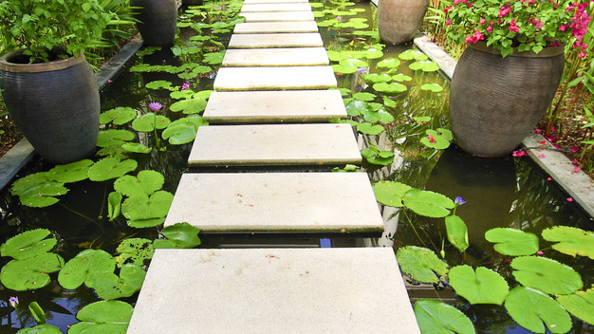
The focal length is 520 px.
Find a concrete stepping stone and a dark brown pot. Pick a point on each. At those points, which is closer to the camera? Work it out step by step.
Concrete stepping stone: at (273, 299), depth: about 173.7 cm
Dark brown pot: at (501, 97), depth: about 232.8 cm
Depths: 173.7 < 232.8
Answer: concrete stepping stone
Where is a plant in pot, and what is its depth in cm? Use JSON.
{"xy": [43, 46], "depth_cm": 238.6}
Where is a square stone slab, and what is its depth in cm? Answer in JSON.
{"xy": [276, 202], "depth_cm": 220.1}
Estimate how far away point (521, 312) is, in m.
1.71
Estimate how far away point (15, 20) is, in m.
2.29
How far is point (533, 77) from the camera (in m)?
2.27
